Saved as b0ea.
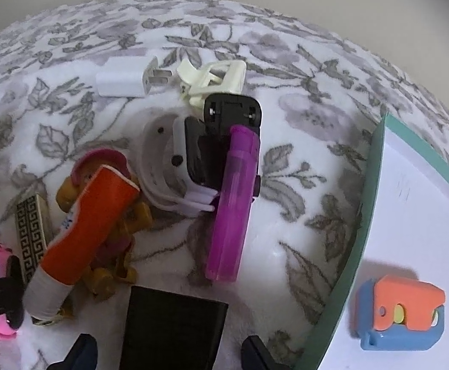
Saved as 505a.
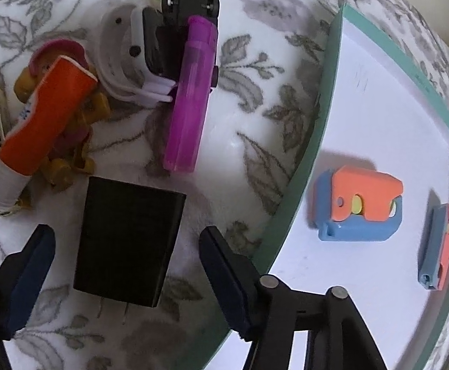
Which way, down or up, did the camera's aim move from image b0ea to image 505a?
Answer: Down.
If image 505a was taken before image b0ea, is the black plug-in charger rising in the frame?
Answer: No.
